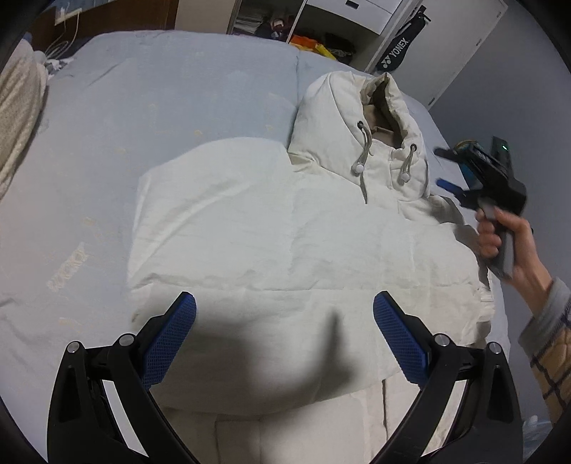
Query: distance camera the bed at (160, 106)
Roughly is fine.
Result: 28 centimeters
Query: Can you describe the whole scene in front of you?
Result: A pale hooded top is spread out on a light grey, bed-like surface, with its hood pointing away from me. On the right, a person's arm reaches in holding a dark device near the garment. Behind it there is an open compartment with some colourful items inside and a black strap with white YONEX lettering.
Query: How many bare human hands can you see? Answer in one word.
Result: One
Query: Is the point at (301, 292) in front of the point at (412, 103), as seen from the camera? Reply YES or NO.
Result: YES
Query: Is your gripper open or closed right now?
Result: My gripper is open, with its two black fingers spread apart.
